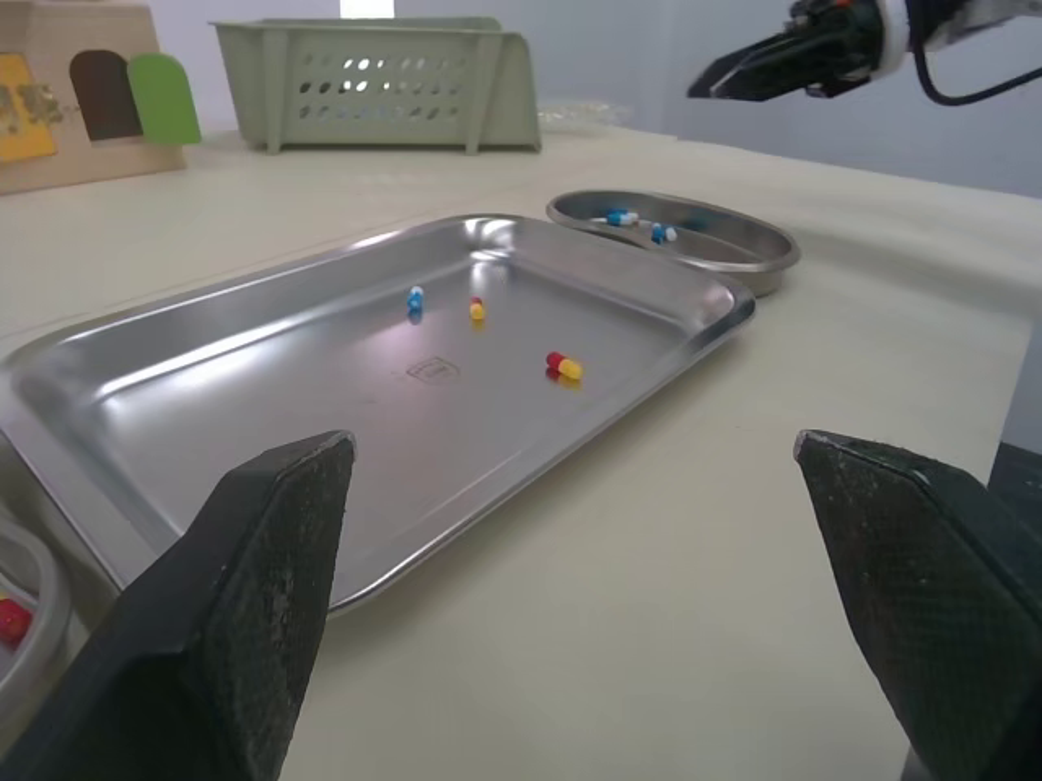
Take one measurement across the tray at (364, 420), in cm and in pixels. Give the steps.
Physical size ≈ 29.1 cm
Endpoints: (63, 511), (754, 304)
Size in the image = √((754 − 63)² + (511 − 304)²) = 721 px
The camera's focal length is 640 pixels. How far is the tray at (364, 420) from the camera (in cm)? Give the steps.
Distance = focal length × physical size / size in the image = 640 × 29.1 / 721 = 25.8 cm
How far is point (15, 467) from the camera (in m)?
0.21
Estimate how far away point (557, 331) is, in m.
0.34
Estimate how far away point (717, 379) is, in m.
0.31
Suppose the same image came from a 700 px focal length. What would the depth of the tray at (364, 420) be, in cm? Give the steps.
Distance = focal length × physical size / size in the image = 700 × 29.1 / 721 = 28.3 cm
